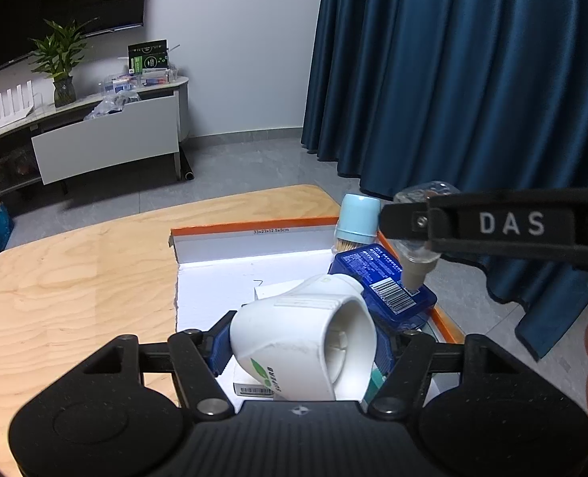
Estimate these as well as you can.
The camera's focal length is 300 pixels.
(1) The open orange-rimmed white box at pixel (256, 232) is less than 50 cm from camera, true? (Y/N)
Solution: Y
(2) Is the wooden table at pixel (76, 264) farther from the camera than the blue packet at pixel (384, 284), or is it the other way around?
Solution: the wooden table
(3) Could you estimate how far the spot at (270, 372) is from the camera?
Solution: 10.5 cm
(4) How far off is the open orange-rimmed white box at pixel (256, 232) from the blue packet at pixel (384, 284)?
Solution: 15.3 cm
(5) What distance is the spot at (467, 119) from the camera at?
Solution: 78.6 cm
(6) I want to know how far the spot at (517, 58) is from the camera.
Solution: 53.4 cm
